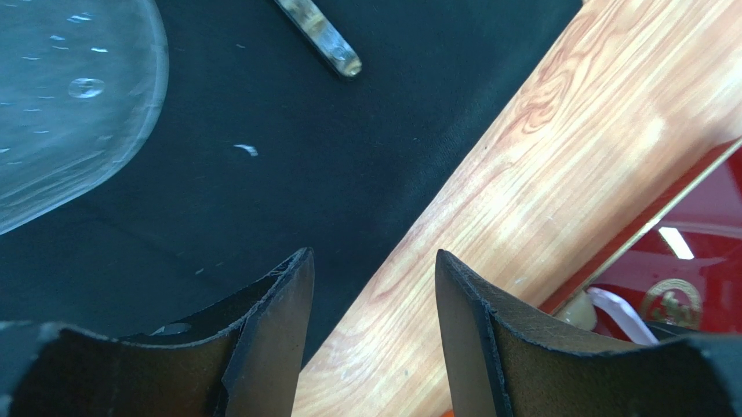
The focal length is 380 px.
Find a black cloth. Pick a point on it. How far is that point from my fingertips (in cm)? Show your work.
Where the fingertips would meet: pixel (374, 260), depth ≈ 14.9 cm
Black cloth: pixel (186, 226), depth ≈ 16.7 cm
Forward = object depth − fingertip depth = 16.7 − 14.9 = 1.8 cm
Right of the fingertips ≈ -8.4 cm
Down from the fingertips ≈ -1.2 cm
Straight-line distance = √(forward² + right² + down²) = √(1.8² + (-8.4)² + (-1.2)²) = 8.7 cm
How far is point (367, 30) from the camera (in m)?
0.178
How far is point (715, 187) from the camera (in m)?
0.252
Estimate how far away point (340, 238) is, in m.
0.183
